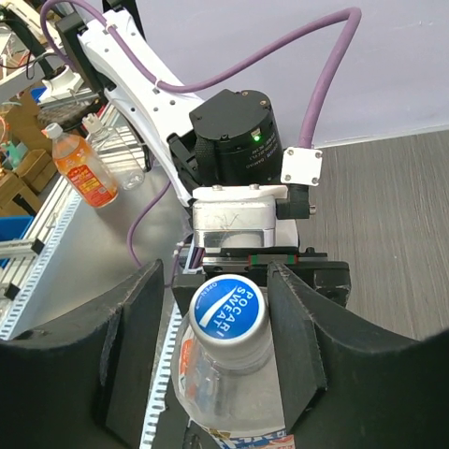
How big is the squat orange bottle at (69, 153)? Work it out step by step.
Physical size ~ 20.3 cm
Edges: (46, 126), (111, 201)
Apparent size = sqrt((111 - 46)**2 + (201 - 126)**2) = 99 px
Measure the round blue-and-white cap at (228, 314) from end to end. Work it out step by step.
Physical size ~ 3.2 cm
Edges: (212, 279), (249, 358)
Apparent size = sqrt((249 - 212)**2 + (358 - 279)**2) = 87 px
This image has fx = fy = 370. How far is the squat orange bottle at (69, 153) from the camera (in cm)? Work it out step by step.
Depth = focal length * physical size / apparent size = 370 * 20.3 / 99 = 75.9 cm
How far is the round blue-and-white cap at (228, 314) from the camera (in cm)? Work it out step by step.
Depth = focal length * physical size / apparent size = 370 * 3.2 / 87 = 13.6 cm
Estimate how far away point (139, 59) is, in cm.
38.0
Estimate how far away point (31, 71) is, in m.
0.67
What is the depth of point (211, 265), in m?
0.23
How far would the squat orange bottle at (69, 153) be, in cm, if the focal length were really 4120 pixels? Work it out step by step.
Depth = focal length * physical size / apparent size = 4120 * 20.3 / 99 = 844.8 cm
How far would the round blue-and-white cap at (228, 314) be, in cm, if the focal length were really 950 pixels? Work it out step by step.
Depth = focal length * physical size / apparent size = 950 * 3.2 / 87 = 34.9 cm
